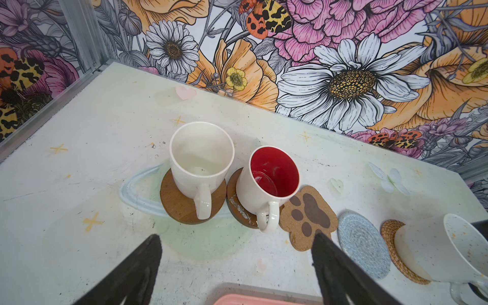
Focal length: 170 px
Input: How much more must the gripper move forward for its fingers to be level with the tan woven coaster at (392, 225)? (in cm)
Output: Looks like 19.4cm.
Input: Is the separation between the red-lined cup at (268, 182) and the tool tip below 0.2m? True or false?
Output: false
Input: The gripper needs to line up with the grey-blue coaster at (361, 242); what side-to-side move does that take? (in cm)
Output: About 24.0cm right.
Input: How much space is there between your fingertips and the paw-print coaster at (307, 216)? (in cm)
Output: It's 27.8cm.
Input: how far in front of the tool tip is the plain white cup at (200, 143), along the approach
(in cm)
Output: 17.6cm from the fingertips.
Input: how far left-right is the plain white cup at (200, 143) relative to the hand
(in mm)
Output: Roughly 54mm left for the plain white cup at (200, 143).
